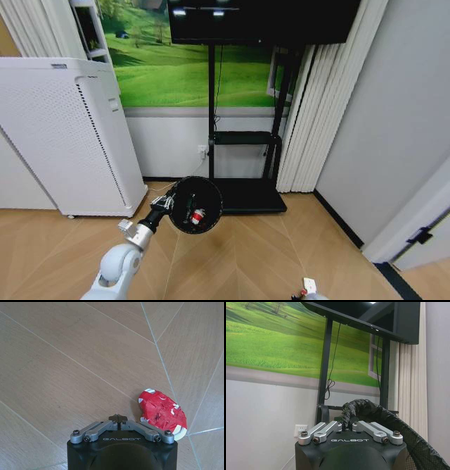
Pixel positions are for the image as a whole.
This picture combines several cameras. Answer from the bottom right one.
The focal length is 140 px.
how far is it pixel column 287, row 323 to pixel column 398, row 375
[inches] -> About 37.3 inches.
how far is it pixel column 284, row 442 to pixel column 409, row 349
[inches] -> About 49.1 inches.
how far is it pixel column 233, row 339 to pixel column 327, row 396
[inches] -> About 27.7 inches.
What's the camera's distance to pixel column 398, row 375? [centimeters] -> Maybe 114.3 centimeters.
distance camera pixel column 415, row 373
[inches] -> Pixel column 415, row 373 sits about 47.4 inches away.
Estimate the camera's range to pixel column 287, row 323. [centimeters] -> About 98.1 centimeters from the camera.
